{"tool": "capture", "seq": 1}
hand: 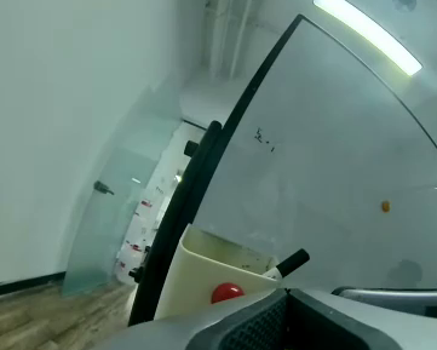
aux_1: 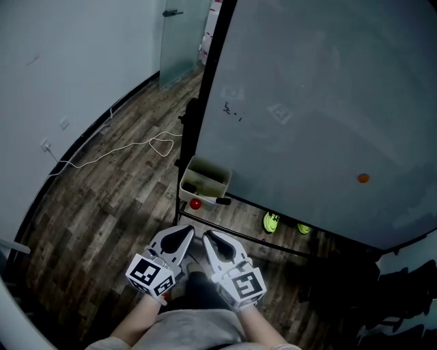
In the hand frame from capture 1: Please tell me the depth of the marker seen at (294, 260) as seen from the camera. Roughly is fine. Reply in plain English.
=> 7 inches, roughly.
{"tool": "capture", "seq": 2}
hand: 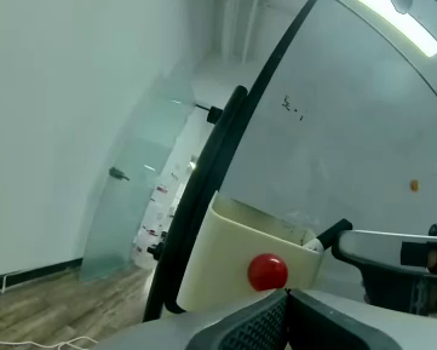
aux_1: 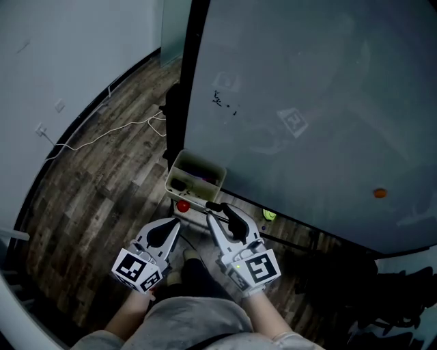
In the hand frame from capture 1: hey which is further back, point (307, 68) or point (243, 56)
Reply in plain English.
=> The farther one is point (243, 56).
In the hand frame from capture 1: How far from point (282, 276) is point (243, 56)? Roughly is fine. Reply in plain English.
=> I'd say 124 inches.
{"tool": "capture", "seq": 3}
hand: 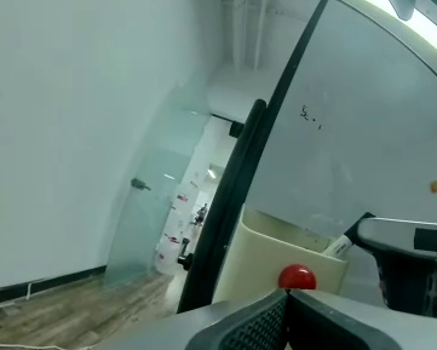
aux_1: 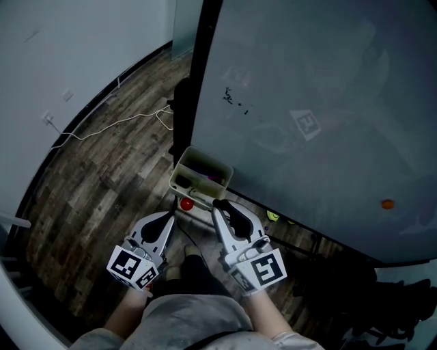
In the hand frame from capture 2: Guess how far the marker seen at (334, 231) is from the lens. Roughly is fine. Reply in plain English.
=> The camera is 6 inches from the marker seen at (334, 231).
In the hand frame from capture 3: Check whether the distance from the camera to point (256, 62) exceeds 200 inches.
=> No.
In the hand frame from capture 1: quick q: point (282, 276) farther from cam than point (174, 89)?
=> No.
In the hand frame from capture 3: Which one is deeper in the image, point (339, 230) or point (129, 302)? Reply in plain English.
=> That's point (129, 302).
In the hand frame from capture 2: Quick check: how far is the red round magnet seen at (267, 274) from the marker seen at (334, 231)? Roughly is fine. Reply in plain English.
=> Around 3 inches.
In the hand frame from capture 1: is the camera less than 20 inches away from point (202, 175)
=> Yes.
